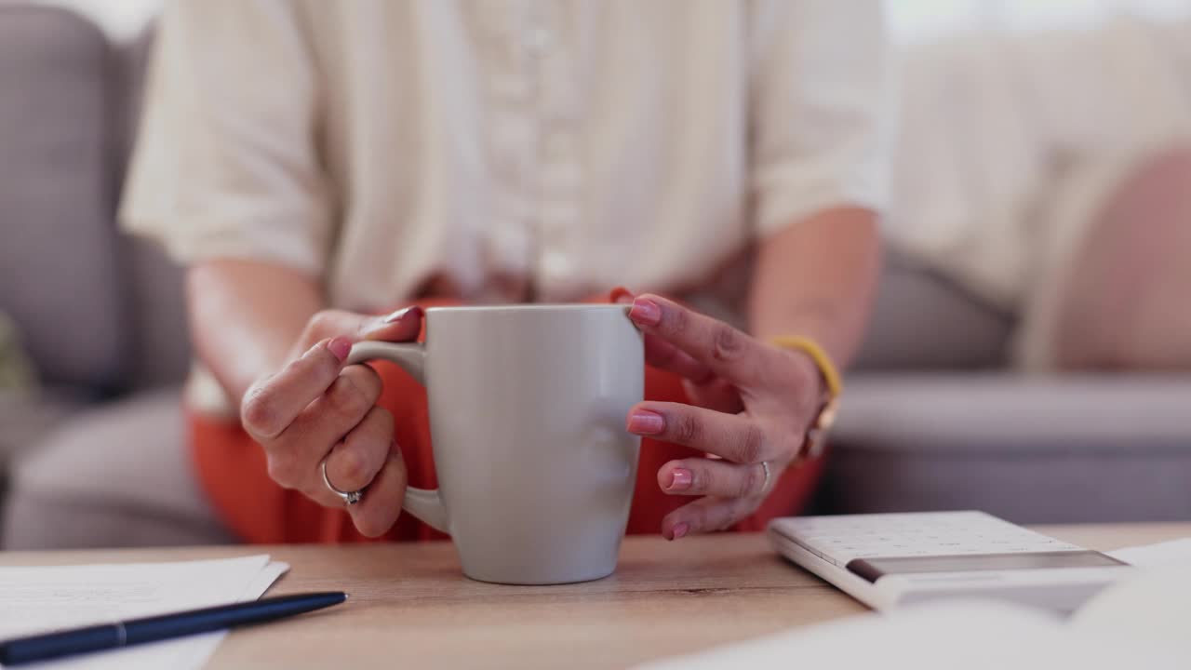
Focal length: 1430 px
How far does point [878, 435] lie from the point of view of this shot? I need it in cm.
Answer:
94.6 centimetres
How far does the white ceramic mug lie from the point of view of this shot? I need it in cm.
Answer:
49.7 centimetres
How far does the calculator lie from the point of view of this shot? I need it in cm.
Answer:
49.4 centimetres
How far does point [366, 59] lie from the point of view of this shot? I need it in cm.
Answer:
82.4 centimetres
How far does the gold bracelet seen at [832, 391] lie from the point of view of this shot? I need it in cm.
Answer:
65.5 centimetres
